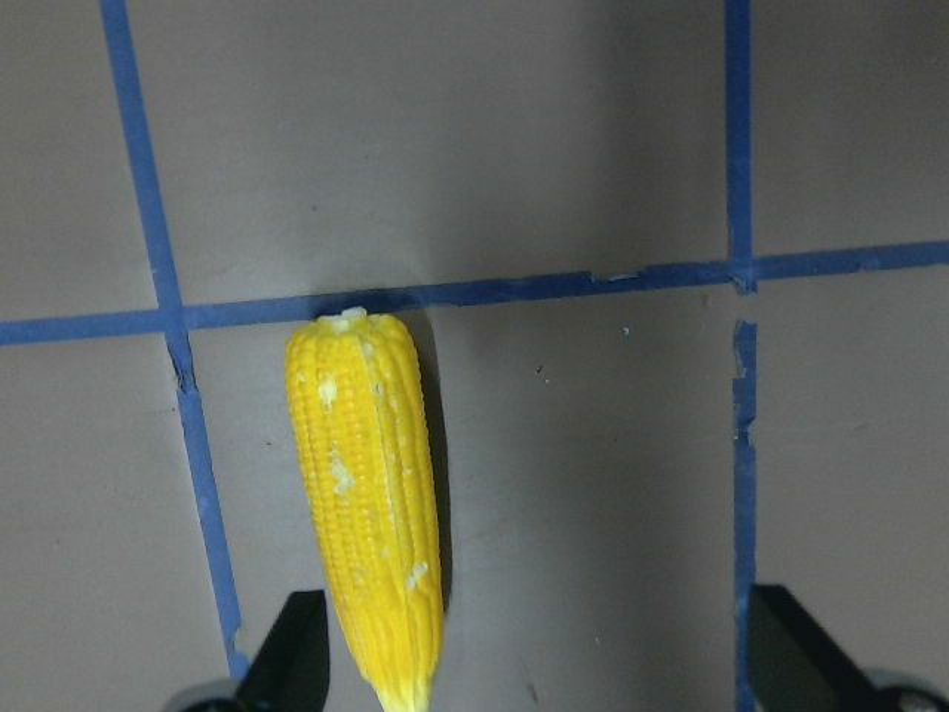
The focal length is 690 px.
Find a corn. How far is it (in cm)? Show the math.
Position in the image: (353, 381)
Opposite edges: (314, 519), (433, 504)
Apparent size = sqrt((433 - 314)^2 + (519 - 504)^2) = 120 px
True size ≈ 4.1 cm
Distance from the camera = focal length * true size / apparent size = 690 * 4.1 / 120 = 23.6 cm
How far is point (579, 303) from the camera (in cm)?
25.2
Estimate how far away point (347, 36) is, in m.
0.226
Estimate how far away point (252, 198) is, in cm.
24.0
